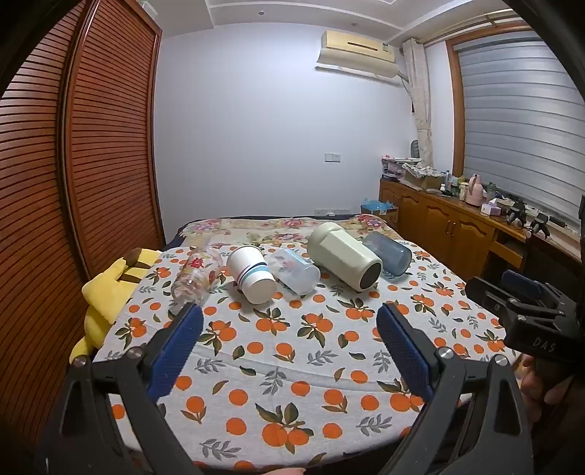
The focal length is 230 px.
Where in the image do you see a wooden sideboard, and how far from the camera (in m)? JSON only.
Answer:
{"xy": [450, 219], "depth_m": 1.376}

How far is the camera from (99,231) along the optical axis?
0.642 meters

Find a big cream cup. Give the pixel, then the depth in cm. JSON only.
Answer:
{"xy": [344, 256], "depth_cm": 37.9}

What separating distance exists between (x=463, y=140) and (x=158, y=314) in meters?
2.470

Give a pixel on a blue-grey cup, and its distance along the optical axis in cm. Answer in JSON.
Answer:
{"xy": [389, 254], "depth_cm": 41.9}

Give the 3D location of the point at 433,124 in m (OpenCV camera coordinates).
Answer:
(1.524, -1.261, 1.797)

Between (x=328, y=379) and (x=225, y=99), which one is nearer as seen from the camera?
(x=328, y=379)

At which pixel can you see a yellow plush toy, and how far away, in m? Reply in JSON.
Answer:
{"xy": [113, 289], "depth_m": 0.447}

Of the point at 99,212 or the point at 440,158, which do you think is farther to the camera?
the point at 440,158

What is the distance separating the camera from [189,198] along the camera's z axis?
7.189ft

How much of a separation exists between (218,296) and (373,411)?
0.291m

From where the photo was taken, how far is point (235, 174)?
2175mm

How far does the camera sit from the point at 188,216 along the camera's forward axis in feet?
7.427

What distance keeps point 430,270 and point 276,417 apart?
1.467 ft

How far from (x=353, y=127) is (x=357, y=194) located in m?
0.767

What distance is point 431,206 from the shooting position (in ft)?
5.170

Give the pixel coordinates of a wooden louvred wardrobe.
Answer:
[91,146]

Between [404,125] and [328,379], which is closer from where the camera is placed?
[328,379]

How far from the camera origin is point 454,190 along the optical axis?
1.600 m

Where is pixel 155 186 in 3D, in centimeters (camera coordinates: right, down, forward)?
(-85.0, -34.9, 119.0)

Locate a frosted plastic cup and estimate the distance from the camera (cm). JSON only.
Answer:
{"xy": [294, 270], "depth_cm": 36.2}

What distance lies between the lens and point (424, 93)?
65.33 inches

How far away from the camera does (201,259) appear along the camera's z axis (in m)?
0.354
